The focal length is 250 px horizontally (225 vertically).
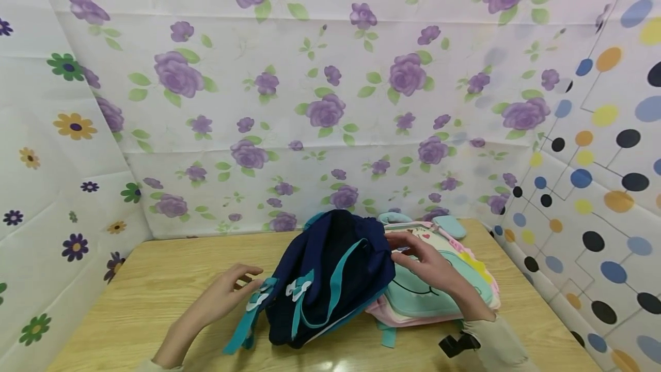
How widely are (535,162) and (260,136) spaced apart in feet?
2.10

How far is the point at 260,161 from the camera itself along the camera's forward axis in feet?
2.06

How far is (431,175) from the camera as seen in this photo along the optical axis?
69.4 cm

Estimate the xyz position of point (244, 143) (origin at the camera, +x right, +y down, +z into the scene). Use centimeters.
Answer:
(-20.5, -11.2, 59.1)

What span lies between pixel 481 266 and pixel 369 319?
28.9 centimetres

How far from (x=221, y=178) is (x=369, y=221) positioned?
381mm

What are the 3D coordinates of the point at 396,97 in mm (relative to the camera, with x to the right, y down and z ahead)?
(141, -218, 559)

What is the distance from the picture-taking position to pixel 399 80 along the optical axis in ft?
1.76

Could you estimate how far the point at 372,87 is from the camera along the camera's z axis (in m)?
0.54

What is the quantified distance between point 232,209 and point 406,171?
1.596 ft

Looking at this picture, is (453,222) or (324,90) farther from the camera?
(453,222)

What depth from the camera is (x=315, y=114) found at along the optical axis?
1.867ft

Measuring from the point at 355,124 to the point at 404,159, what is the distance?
16.7 centimetres

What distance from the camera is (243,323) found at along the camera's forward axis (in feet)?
1.49

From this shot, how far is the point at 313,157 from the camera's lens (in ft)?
2.07

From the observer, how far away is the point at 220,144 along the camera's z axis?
1.899 feet

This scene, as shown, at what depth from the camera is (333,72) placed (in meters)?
0.52

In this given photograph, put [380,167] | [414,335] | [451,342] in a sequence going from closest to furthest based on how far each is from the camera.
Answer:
1. [451,342]
2. [414,335]
3. [380,167]

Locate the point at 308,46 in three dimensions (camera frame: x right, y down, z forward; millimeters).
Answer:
(-46, -297, 485)

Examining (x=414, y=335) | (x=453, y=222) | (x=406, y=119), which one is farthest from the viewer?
(x=453, y=222)

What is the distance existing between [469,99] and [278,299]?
636mm

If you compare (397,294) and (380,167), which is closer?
(397,294)

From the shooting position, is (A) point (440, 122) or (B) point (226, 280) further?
(A) point (440, 122)
